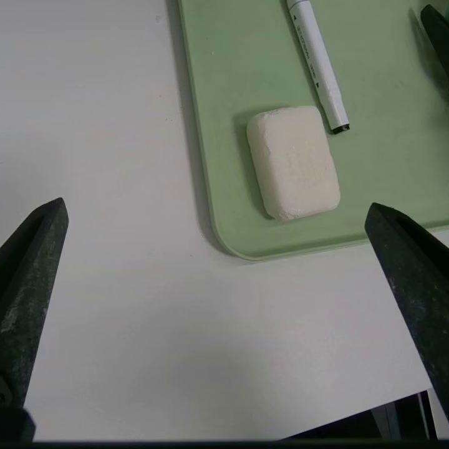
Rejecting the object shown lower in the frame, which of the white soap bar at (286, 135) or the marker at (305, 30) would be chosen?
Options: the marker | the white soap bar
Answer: the marker
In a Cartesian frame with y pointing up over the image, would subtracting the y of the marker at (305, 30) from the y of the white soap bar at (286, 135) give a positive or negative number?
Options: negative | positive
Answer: negative
